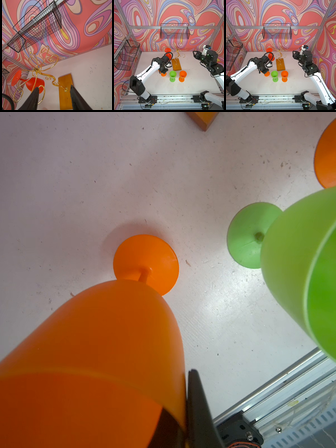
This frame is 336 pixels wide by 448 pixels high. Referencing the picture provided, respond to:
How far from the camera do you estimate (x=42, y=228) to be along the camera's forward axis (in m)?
0.246

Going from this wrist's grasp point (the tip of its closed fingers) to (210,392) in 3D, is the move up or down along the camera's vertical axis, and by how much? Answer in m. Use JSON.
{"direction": "down", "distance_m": 0.119}

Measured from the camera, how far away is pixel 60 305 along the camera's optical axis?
0.907 ft

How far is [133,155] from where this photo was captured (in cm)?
21.1

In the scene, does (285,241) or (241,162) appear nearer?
(285,241)

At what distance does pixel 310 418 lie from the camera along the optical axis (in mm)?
294

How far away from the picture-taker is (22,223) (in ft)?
0.809

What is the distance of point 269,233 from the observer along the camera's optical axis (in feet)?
0.383

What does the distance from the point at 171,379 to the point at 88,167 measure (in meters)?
0.234

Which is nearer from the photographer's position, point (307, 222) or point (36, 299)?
point (307, 222)

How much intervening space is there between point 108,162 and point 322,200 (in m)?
0.213

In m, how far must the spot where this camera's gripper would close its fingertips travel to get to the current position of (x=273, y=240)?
0.092

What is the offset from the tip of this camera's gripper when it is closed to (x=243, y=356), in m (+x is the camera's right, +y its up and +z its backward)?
(0.109, -0.057, -0.181)

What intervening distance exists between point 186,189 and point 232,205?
0.058 meters

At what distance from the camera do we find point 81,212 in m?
0.235

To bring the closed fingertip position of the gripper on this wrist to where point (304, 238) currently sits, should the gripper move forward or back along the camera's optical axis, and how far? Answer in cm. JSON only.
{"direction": "back", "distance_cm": 1.8}

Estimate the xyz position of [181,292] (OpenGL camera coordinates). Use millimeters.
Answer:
(19, -16, -254)

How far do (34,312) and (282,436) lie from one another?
0.440 m

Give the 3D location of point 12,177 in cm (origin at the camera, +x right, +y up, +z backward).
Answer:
(-18.1, 11.2, -23.1)

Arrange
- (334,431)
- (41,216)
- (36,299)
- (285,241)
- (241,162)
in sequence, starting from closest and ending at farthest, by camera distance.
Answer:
1. (285,241)
2. (241,162)
3. (41,216)
4. (36,299)
5. (334,431)

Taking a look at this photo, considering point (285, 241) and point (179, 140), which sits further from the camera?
point (179, 140)

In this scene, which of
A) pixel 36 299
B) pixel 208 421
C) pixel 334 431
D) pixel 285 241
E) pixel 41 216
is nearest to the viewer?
pixel 208 421

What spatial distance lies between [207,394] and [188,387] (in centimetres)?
26.4

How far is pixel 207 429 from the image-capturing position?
6.1cm

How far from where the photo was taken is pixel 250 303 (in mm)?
250

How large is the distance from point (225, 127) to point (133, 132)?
0.099 m

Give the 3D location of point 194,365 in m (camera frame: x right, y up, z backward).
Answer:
(0.042, -0.122, -0.287)
